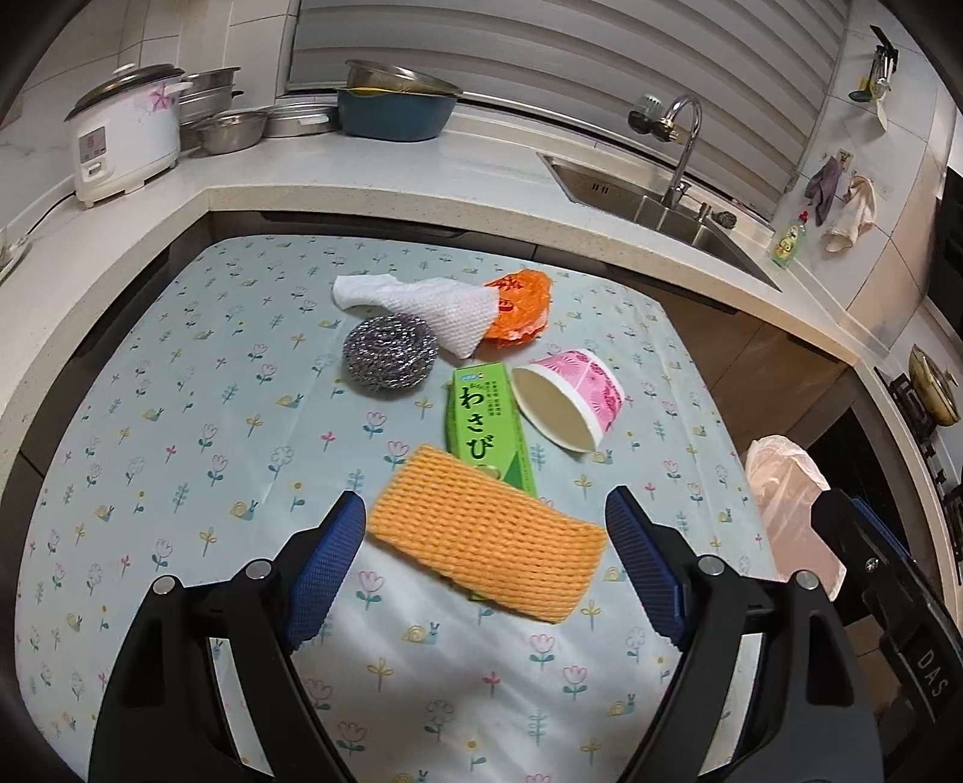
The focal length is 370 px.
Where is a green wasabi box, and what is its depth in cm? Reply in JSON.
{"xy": [488, 430], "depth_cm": 25.2}
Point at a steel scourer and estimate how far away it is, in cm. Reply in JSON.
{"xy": [390, 353], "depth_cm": 26.0}
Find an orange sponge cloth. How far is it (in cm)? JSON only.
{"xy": [484, 533], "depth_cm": 19.3}
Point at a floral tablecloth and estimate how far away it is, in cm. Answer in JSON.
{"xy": [180, 433], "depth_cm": 21.6}
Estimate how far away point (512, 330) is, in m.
0.309
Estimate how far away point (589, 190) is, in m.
0.850
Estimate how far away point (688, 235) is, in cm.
87.5
